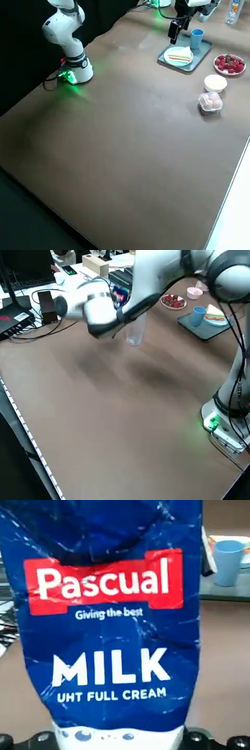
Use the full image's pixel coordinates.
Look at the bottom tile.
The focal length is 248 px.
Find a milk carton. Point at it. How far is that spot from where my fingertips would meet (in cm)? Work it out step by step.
Where the fingertips would meet: at (130, 712), depth ≈ 15.6 cm
Milk carton: at (97, 630), depth ≈ 8.2 cm
Forward = object depth - fingertip depth = 8.2 - 15.6 = -7.4 cm
Right of the fingertips ≈ -0.7 cm
Down from the fingertips ≈ -5.1 cm
Straight-line distance = √(forward² + right² + down²) = √((-7.4)² + (-0.7)² + (-5.1)²) = 9.0 cm
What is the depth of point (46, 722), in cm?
42.6
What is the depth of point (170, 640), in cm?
8.3
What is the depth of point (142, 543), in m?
0.08
